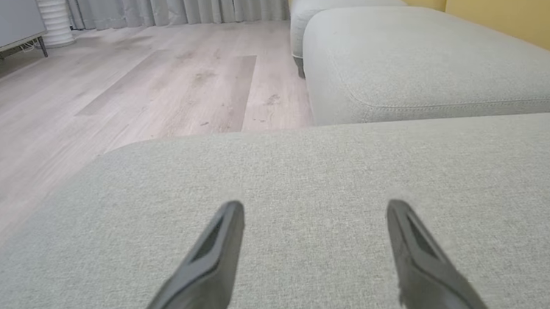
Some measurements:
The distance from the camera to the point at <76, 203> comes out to 36.4 centimeters.
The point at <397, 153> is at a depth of 36.2 centimeters.
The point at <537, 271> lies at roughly 20.8 centimeters from the camera.
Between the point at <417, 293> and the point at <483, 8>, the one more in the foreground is the point at <417, 293>.
